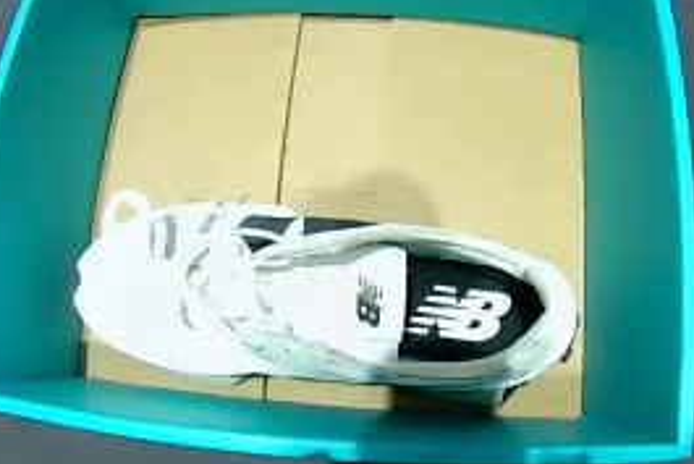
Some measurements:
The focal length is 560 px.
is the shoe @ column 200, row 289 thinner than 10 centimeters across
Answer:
yes
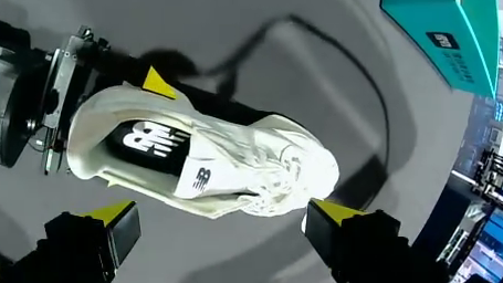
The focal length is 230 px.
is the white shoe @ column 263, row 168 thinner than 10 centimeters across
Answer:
yes
